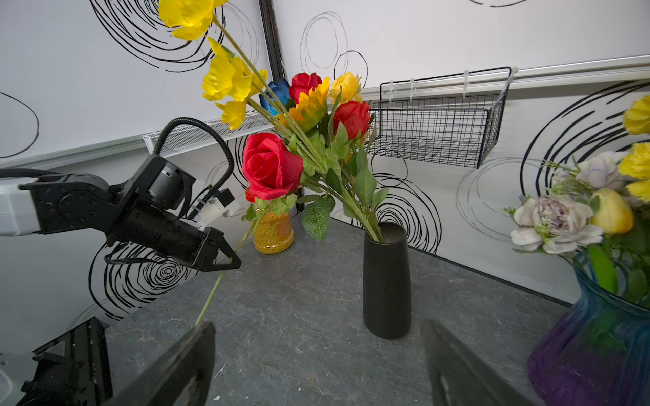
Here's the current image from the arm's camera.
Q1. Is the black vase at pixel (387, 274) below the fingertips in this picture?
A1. No

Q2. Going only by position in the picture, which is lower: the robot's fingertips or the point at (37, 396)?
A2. The point at (37, 396)

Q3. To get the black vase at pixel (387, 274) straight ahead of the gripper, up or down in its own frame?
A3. Down

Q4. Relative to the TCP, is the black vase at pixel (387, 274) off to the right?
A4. Yes

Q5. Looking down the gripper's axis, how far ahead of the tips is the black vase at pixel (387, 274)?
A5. 9.1 inches

